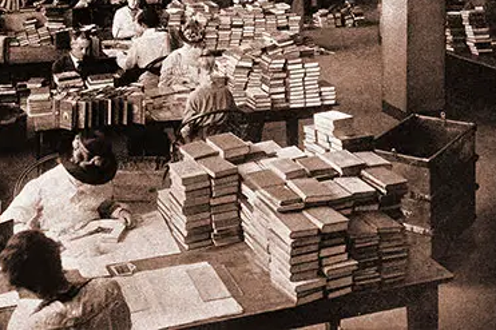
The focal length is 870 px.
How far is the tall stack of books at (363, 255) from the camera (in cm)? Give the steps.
Endpoints: (362, 214), (363, 287)
True size ≈ 33.9 cm
Size in the image = √((363 − 362)² + (287 − 214)²) = 73 px
Distance from the camera = focal length × true size ÷ size in the image = 870 × 33.9 ÷ 73 = 404.0 cm
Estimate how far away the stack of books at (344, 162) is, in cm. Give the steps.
Endpoints: (326, 152), (357, 176)
True size ≈ 20.1 cm
Size in the image = √((357 − 326)² + (176 − 152)²) = 39 px
Distance from the camera = focal length × true size ÷ size in the image = 870 × 20.1 ÷ 39 = 448.4 cm
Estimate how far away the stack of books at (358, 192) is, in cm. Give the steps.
Endpoints: (333, 179), (377, 208)
True size ≈ 25.9 cm
Size in the image = √((377 − 333)² + (208 − 179)²) = 53 px
Distance from the camera = focal length × true size ÷ size in the image = 870 × 25.9 ÷ 53 = 425.2 cm
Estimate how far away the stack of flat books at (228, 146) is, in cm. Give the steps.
Endpoints: (206, 137), (244, 160)
True size ≈ 23.9 cm
Size in the image = √((244 − 206)² + (160 − 137)²) = 44 px
Distance from the camera = focal length × true size ÷ size in the image = 870 × 23.9 ÷ 44 = 472.6 cm
